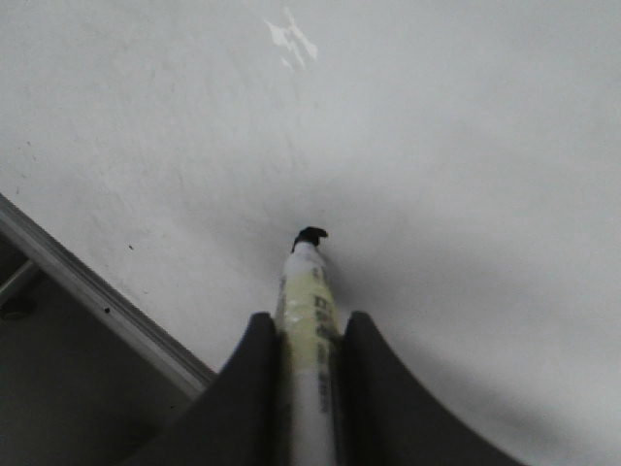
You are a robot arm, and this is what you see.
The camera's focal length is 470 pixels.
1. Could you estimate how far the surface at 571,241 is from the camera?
14.0 cm
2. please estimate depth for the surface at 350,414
9.2 cm
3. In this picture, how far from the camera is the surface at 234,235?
20.1 cm
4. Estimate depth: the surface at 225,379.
8.4 cm
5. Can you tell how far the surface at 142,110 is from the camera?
20.6 cm
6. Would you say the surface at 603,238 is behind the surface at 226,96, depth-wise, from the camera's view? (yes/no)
no
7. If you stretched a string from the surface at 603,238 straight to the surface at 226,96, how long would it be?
13.6 cm
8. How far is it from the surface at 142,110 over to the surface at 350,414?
16.4 cm
